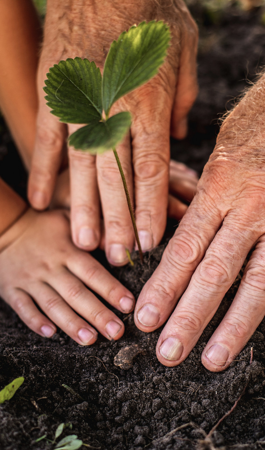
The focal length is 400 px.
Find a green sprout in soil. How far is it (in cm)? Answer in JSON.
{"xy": [101, 92], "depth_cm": 20.1}
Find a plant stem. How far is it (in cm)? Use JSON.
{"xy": [128, 203], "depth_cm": 22.3}
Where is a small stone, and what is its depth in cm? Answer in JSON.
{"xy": [127, 356], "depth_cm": 24.3}
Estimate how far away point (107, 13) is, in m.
0.28
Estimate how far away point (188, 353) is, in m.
0.24
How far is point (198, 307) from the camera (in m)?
0.24
